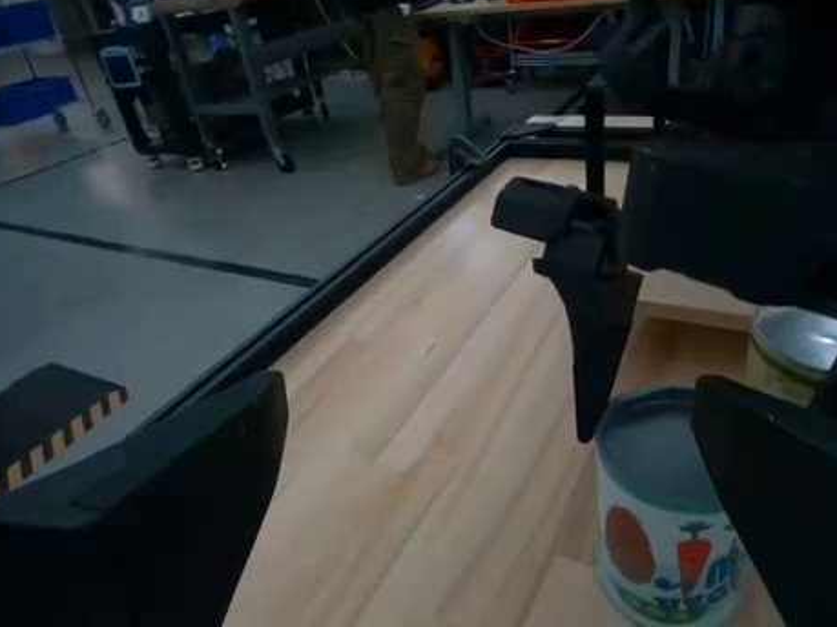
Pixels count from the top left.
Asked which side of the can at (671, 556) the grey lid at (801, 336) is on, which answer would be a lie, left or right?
left
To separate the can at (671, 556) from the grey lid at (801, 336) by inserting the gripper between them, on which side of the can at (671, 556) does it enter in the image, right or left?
right
